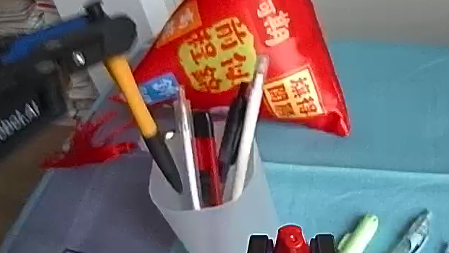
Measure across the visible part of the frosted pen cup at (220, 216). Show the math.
Physical span: about 6.7 cm
Edge pixels: (170, 226), (273, 206)
Apparent span = sqrt((273 - 170)^2 + (226 - 206)^2) = 105 px
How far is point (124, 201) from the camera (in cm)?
38.0
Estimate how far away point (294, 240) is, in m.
0.118
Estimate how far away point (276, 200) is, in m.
0.357
